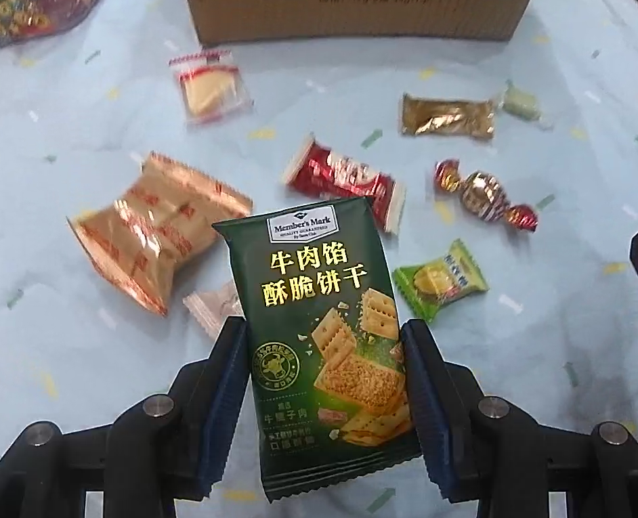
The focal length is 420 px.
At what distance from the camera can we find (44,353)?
0.189m

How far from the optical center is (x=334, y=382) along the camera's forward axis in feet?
0.368

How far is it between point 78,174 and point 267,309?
0.183 m

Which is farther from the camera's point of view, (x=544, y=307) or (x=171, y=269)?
(x=544, y=307)

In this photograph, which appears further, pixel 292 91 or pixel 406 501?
pixel 292 91

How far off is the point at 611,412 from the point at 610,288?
7.2cm

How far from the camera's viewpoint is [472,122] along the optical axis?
0.227 m

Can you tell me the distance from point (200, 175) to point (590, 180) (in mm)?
239

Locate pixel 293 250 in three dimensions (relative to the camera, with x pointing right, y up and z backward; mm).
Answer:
(-7, 2, -122)

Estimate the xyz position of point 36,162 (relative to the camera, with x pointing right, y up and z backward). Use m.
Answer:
(-0.189, 0.060, -0.227)

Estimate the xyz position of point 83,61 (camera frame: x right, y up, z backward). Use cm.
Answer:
(-18.3, 14.8, -25.7)

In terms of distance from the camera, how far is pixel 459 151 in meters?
0.229

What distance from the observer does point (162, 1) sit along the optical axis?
0.278 m

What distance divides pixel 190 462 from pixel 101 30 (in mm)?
336

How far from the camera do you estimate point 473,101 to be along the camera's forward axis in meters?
0.242

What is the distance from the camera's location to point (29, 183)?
222 mm

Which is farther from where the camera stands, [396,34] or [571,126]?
[396,34]

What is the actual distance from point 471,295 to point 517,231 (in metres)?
0.047

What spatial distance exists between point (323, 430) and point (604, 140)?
10.54 inches

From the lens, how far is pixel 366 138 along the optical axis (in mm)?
232

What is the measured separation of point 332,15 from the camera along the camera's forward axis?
9.36 inches

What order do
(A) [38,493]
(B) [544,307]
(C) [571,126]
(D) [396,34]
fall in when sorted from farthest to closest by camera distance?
(D) [396,34] > (C) [571,126] > (B) [544,307] > (A) [38,493]

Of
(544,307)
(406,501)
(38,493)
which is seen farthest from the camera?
(544,307)
